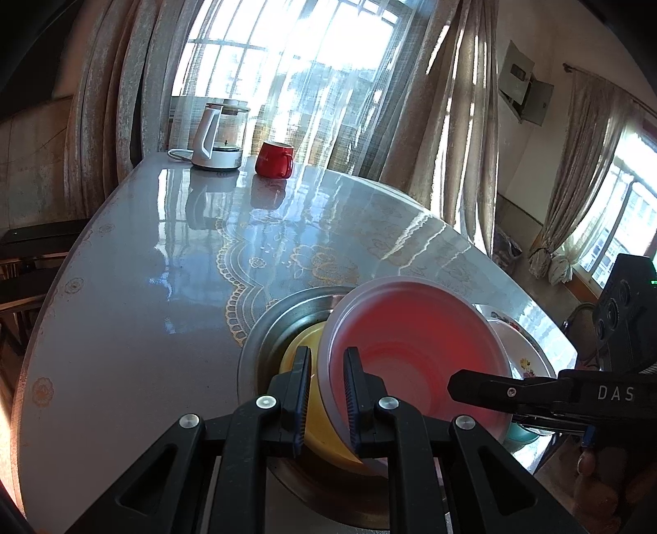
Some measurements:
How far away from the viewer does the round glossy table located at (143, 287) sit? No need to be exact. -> ~0.20 m
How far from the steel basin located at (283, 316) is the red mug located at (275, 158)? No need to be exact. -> ~0.50 m
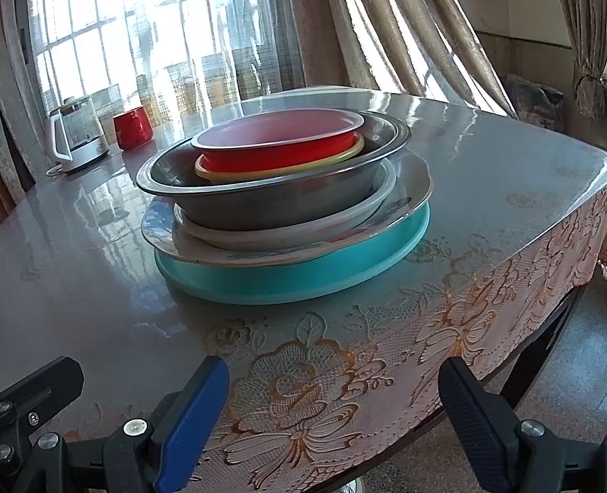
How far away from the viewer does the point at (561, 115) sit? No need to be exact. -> ~1.53 m
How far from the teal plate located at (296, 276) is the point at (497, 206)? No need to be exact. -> ~0.18 m
